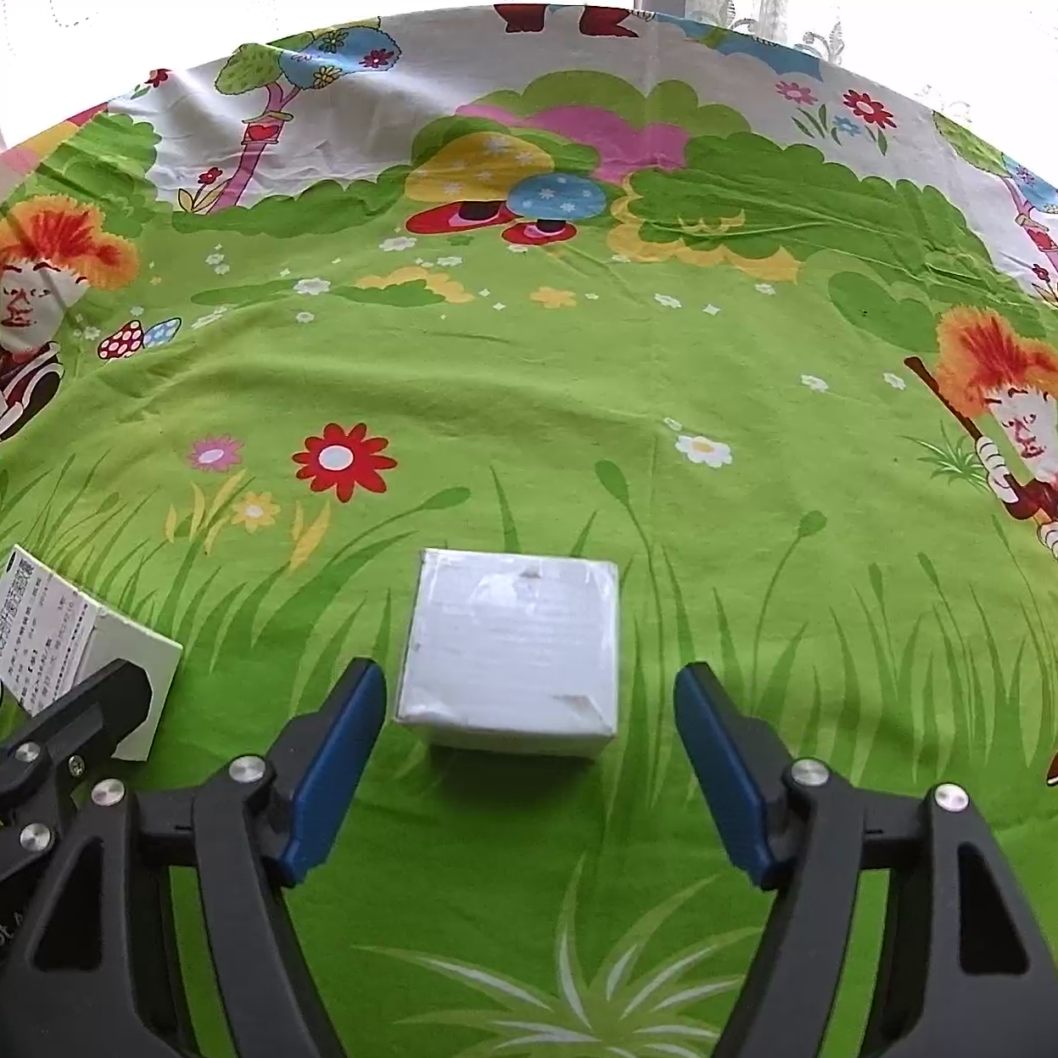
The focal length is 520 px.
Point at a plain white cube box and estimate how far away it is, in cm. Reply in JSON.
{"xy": [512, 649], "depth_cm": 10.4}
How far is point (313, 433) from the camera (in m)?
0.181
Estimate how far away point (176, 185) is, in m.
0.245
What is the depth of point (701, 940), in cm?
9.6
